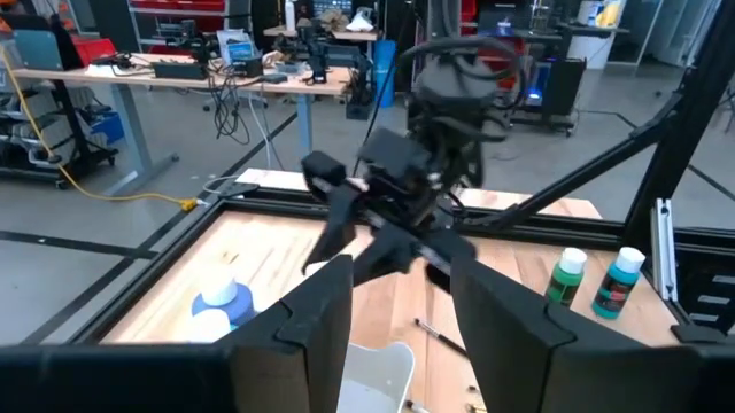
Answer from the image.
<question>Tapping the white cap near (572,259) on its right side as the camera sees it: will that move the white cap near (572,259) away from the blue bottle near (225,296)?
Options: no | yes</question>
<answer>no</answer>
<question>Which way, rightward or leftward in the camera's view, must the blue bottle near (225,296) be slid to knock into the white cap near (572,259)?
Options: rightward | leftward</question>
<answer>rightward</answer>
